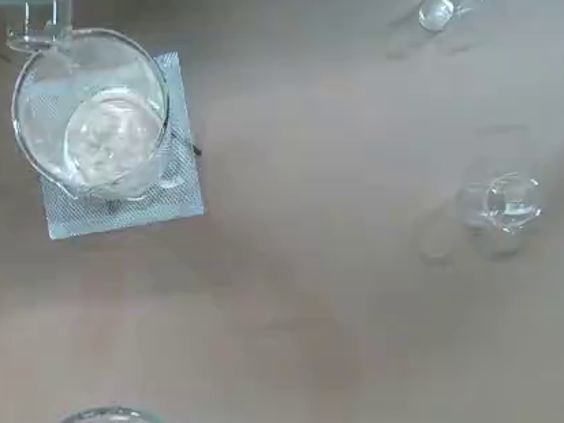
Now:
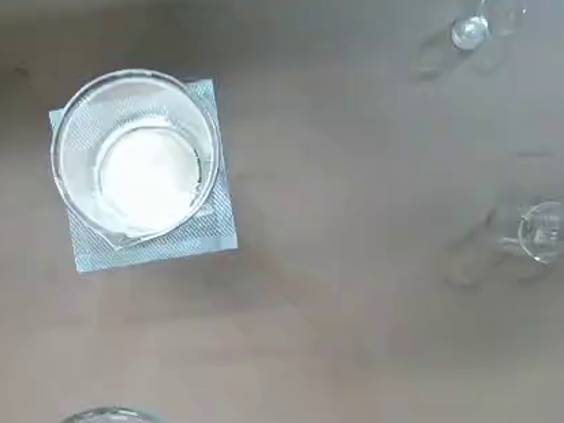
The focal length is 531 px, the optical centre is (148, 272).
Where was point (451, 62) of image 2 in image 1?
[416, 40]
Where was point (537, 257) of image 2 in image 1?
[506, 228]
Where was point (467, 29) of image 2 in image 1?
[434, 11]
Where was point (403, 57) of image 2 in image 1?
[370, 37]
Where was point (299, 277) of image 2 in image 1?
[273, 253]
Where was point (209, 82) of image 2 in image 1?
[175, 55]
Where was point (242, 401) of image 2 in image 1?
[219, 376]
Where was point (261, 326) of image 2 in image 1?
[236, 301]
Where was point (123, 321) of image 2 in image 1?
[102, 297]
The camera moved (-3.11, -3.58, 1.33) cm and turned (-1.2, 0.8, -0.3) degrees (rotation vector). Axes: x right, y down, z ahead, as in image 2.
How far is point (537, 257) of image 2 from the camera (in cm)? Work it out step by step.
In image 1: (506, 228)
Lens distortion: small
Corrected for the turn = (506, 228) rotated by (1.2, -0.8, 0.3) degrees = (496, 219)
Parallax in x = 496 - 537 = -41 px
Pixels from centre = 496 - 148 = 348 px
Depth = (focal length × move right - pixels from centre × move ahead) / parallax = (531 × (-3.11) - 348 × 1.33) / (-41) = (-1651.41 - 462.84) / (-41) = -2114.25 / (-41) = 51.6 cm
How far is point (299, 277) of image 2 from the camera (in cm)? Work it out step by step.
In image 1: (273, 253)
Lens distortion: small
Corrected for the turn = (273, 253) rotated by (1.2, -0.8, 0.3) degrees = (265, 243)
Parallax in x = 265 - 299 = -34 px
Pixels from centre = 265 - 148 = 117 px
Depth = (focal length × move right - pixels from centre × move ahead) / parallax = (531 × (-3.11) - 117 × 1.33) / (-34) = (-1651.41 - 155.61) / (-34) = -1807.02 / (-34) = 53.1 cm
